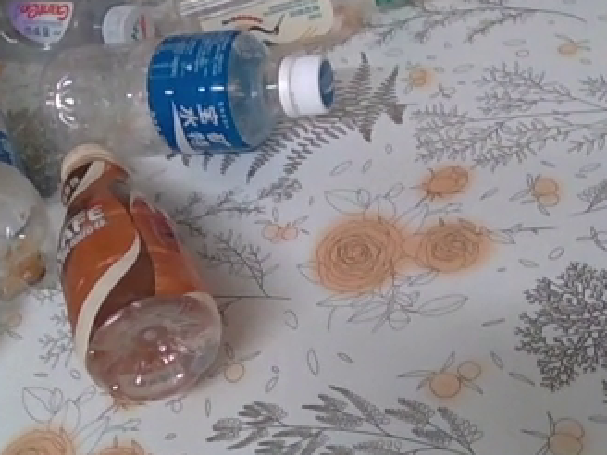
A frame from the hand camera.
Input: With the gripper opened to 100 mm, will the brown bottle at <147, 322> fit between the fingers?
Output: Yes.
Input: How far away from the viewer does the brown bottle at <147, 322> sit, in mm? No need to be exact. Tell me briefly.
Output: Roughly 275 mm from the viewpoint.
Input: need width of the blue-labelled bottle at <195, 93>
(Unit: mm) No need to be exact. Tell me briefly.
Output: Best guess: 60 mm.
